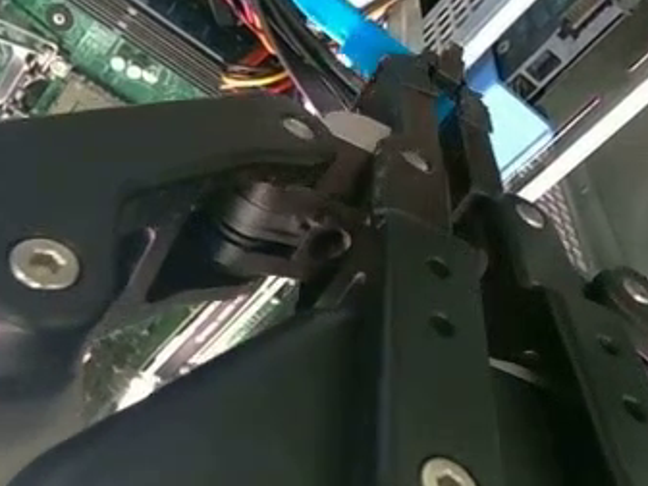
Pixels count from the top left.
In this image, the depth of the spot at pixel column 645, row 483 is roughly 7.3 centimeters.
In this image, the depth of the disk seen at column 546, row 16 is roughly 18.3 centimeters.
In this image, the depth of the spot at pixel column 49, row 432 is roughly 7.1 centimeters.
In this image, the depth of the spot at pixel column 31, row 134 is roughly 8.4 centimeters.
